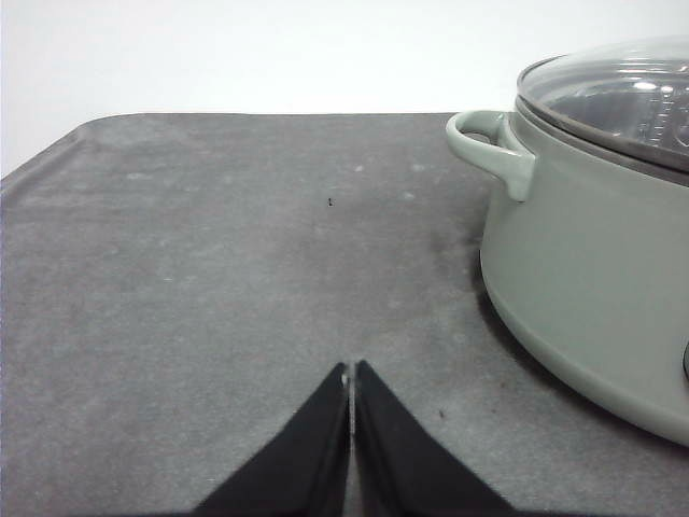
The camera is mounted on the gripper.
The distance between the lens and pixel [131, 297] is 34.9 cm.
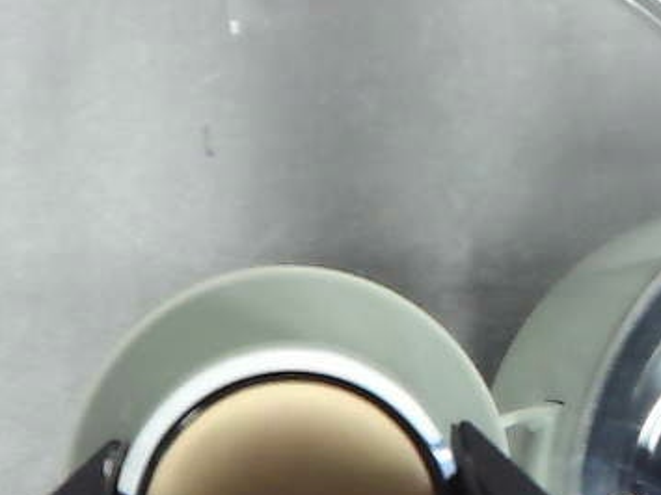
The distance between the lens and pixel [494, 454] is 11.2 cm.
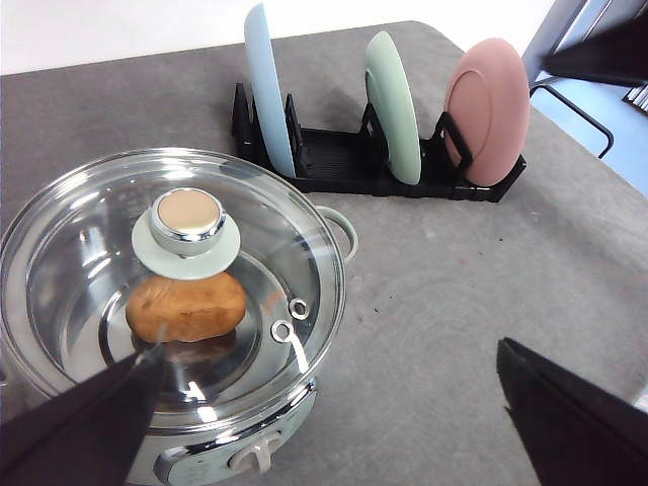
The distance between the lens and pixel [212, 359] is 40.9 cm.
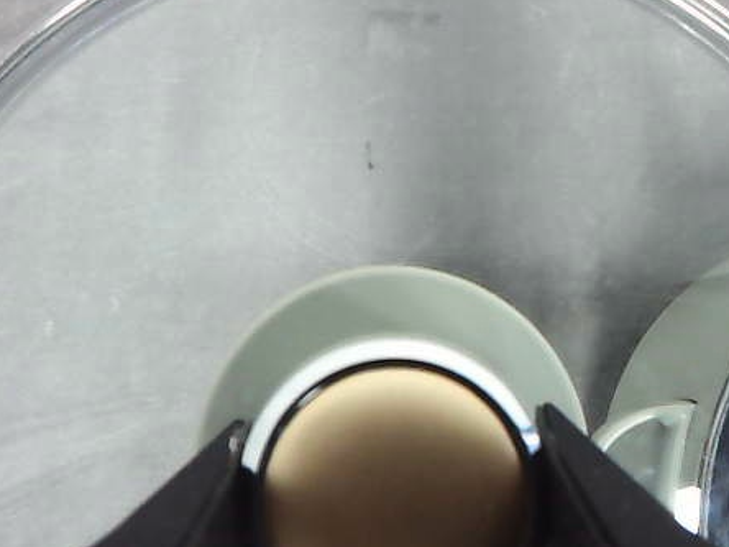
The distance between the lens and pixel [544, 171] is 42.6 cm.
